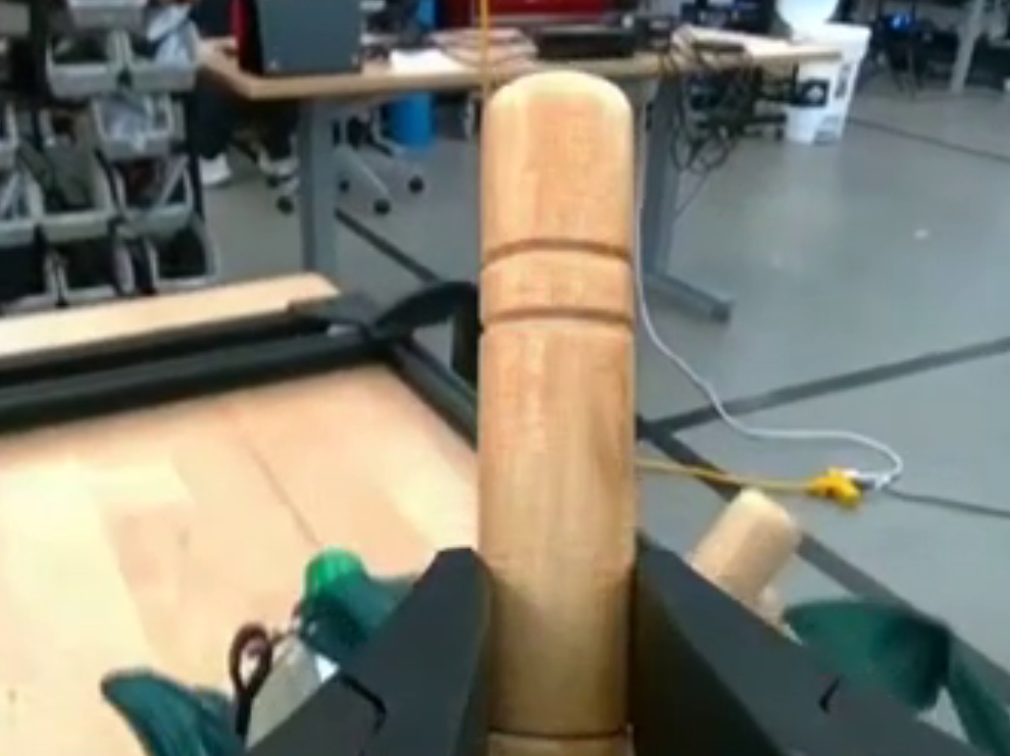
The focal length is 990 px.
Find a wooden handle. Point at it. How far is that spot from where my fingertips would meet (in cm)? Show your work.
Where the fingertips would meet: pixel (547, 590), depth ≈ 10.9 cm
Wooden handle: pixel (558, 475), depth ≈ 10.3 cm
Ahead = object depth − fingertip depth = 10.3 − 10.9 = -0.6 cm
Right of the fingertips ≈ 0.1 cm
Down from the fingertips ≈ -1.3 cm
Total distance = √(ahead² + right² + down²) = √((-0.6)² + 0.1² + (-1.3)²) = 1.4 cm
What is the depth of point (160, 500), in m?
0.523
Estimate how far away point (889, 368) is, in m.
2.767
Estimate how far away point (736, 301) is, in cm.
319.3
